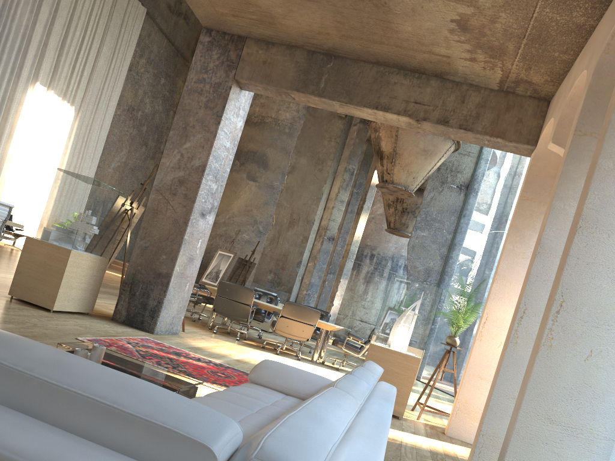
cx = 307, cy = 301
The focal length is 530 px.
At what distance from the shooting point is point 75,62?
1537 cm

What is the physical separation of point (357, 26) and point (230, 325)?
5.06 metres

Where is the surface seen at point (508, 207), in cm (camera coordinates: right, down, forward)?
(987, -463, 2586)

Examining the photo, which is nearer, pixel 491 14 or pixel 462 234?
pixel 491 14

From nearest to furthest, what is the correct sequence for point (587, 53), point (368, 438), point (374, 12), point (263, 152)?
1. point (368, 438)
2. point (587, 53)
3. point (374, 12)
4. point (263, 152)

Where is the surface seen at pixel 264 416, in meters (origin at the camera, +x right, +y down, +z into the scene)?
(-0.20, 0.54, 2.49)

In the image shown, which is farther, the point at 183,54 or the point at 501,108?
the point at 183,54

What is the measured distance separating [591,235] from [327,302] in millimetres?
11390

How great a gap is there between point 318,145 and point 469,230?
33161 millimetres

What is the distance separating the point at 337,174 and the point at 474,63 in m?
7.16

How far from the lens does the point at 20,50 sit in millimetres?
13408

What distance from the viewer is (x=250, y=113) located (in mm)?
20836

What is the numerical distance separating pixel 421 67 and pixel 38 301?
4.98m

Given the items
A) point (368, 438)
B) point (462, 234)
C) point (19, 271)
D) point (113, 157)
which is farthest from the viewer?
point (462, 234)

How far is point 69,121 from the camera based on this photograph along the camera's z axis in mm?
15774

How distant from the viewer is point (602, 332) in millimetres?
2945

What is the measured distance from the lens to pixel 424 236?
1232cm

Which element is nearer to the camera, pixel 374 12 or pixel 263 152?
pixel 374 12

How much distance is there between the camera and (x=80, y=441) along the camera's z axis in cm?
85

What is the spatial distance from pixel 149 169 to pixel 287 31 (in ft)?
53.2

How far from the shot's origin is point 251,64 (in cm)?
648

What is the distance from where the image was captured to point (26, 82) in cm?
1392

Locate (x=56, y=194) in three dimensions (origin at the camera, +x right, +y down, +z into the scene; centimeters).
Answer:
(-2083, -890, 4384)
